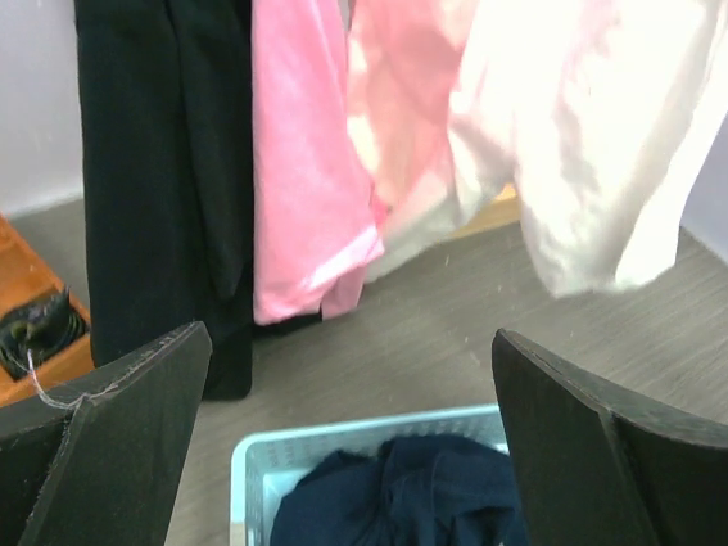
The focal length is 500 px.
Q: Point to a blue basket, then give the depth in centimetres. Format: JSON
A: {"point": [254, 455], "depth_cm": 42}
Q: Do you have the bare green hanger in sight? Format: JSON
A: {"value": false}
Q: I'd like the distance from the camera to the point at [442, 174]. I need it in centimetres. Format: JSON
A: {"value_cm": 38}
